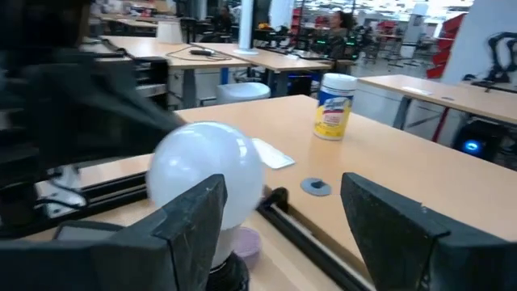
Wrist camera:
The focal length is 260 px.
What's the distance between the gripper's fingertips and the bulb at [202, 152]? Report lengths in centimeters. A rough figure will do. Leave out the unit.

4

